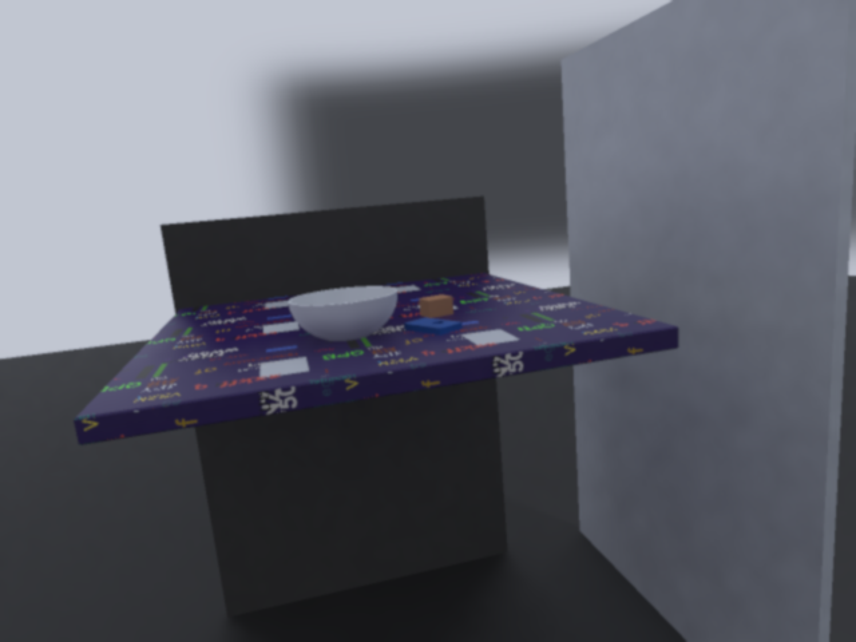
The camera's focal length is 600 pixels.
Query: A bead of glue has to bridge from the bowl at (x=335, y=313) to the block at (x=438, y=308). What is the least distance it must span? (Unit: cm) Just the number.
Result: 7.0
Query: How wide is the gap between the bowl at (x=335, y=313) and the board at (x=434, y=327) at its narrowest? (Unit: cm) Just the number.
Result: 2.2
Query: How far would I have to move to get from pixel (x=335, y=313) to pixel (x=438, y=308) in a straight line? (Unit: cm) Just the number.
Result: 21.5
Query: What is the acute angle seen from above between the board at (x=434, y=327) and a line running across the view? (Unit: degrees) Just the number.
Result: 48
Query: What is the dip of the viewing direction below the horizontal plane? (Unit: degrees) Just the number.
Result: 11
